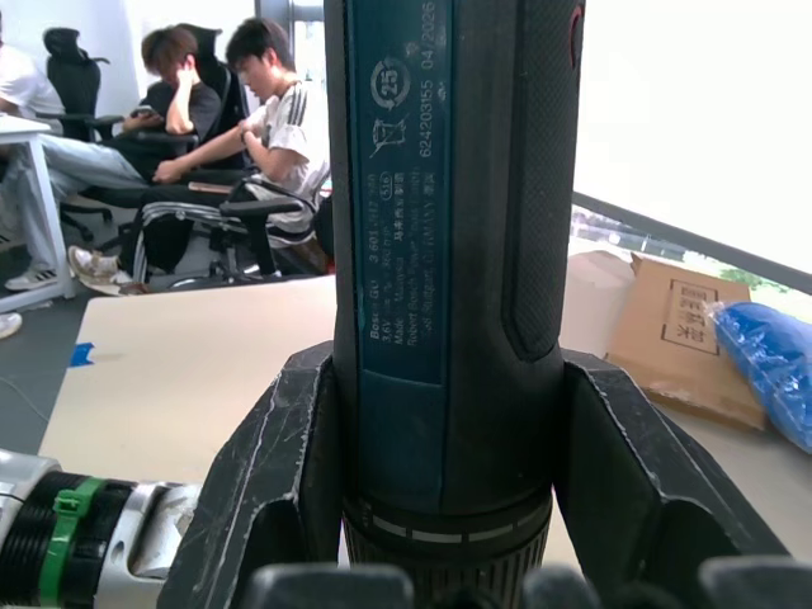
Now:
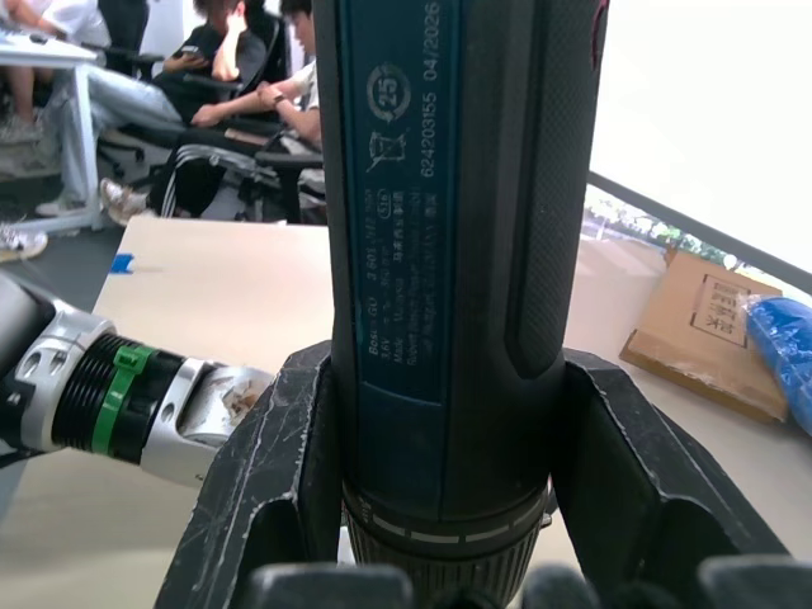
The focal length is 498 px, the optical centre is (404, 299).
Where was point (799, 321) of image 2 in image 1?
[764, 326]
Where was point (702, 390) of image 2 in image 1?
[681, 406]
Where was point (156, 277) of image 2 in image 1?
[119, 364]
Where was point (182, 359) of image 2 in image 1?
[131, 487]
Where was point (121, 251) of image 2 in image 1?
[80, 340]
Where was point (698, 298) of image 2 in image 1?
[667, 308]
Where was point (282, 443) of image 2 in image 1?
on the gripper
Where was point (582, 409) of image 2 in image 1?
on the gripper
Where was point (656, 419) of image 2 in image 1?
on the gripper
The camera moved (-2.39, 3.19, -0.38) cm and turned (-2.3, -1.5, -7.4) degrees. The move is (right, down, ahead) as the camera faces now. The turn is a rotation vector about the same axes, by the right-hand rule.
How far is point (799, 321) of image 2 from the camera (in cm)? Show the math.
Match in image 1: (764, 326)
Lens distortion: too large to triangulate
Depth by eye ≈ 46.9 cm
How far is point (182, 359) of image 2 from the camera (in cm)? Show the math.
Match in image 1: (131, 487)
Lens distortion: small
With the camera's turn undone = (131, 487) rotated by (2.3, 1.5, 7.4) degrees = (131, 427)
Parallax in y = 427 - 359 = 68 px
Pixels from centre = 427 - 299 = 128 px
Depth = (focal length * move down - pixels from centre * move ahead) / parallax = (498 * 3.19 - 128 * (-0.38)) / 68 = (1588.62 - (-48.64)) / 68 = 1637.26 / 68 = 24.1 cm
